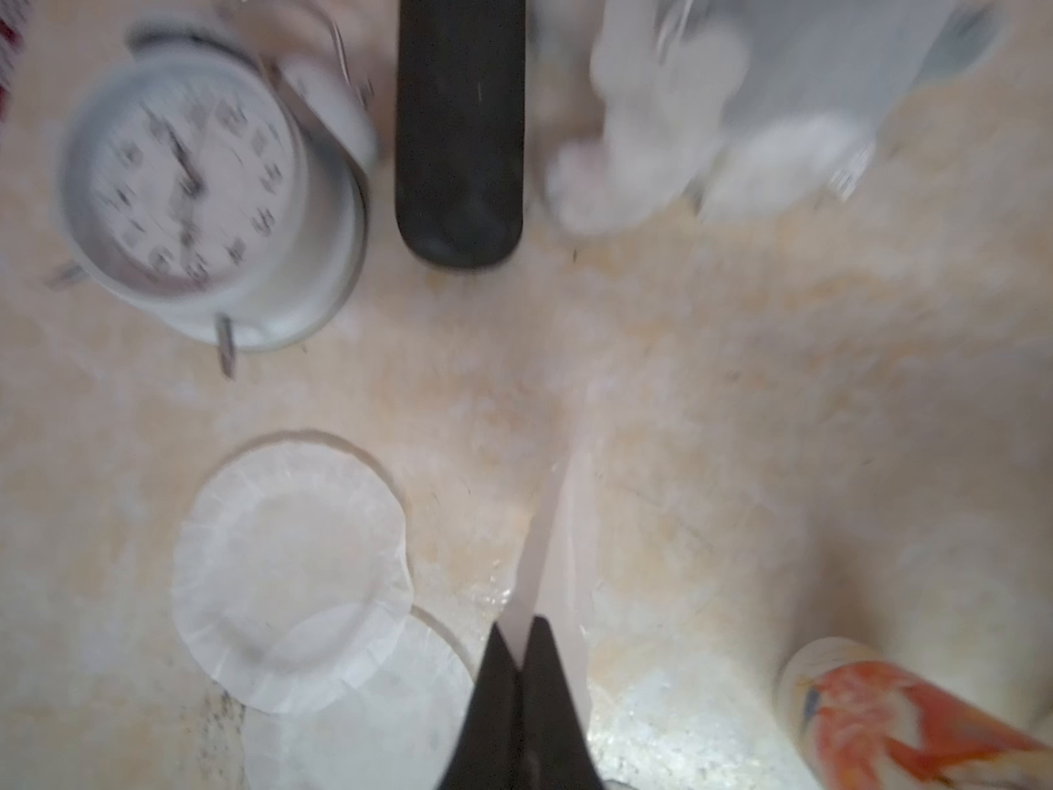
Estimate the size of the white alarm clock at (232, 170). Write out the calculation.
Physical size ≈ 11.9 cm
Endpoints: (136, 306), (312, 59)
Apparent size = sqrt((312 - 136)^2 + (306 - 59)^2) = 303 px
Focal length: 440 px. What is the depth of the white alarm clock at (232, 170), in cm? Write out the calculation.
Distance = focal length * physical size / apparent size = 440 * 11.9 / 303 = 17.3 cm
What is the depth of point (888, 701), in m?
0.17
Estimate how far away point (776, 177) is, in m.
0.19
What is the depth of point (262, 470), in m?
0.22
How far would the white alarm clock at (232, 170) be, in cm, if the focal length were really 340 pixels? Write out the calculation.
Distance = focal length * physical size / apparent size = 340 * 11.9 / 303 = 13.4 cm
